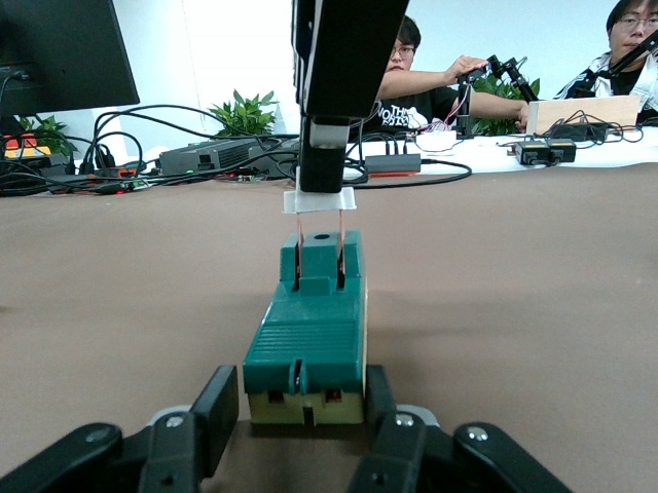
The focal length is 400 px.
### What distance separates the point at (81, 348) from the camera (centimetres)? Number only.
21.7

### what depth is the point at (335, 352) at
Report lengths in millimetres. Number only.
147

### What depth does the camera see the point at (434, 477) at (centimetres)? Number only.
10.5

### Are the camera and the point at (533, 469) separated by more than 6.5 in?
No

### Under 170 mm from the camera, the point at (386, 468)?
Yes

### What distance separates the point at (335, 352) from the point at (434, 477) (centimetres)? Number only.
5.4

